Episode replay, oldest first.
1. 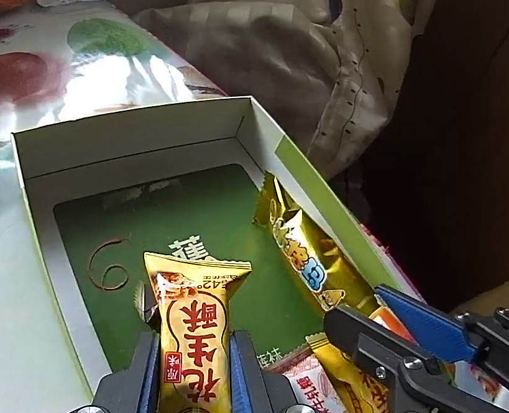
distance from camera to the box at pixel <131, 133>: 20.5 cm
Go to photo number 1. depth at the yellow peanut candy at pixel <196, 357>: 10.6 cm
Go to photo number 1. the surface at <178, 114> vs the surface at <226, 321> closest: The surface at <226, 321>
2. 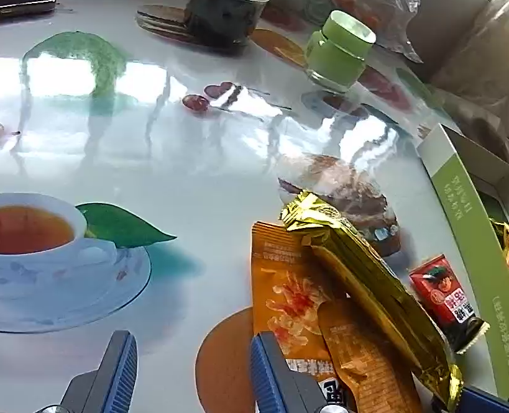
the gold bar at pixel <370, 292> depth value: 16.8 cm
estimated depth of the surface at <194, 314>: 15.2 cm
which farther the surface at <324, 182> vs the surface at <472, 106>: The surface at <472, 106>
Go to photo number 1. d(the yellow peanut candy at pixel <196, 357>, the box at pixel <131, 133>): 14.2 cm
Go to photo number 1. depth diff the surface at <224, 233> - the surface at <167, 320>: 9.5 cm
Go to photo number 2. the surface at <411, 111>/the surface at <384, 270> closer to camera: The surface at <384, 270>
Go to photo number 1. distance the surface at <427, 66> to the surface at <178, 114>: 64.5 cm
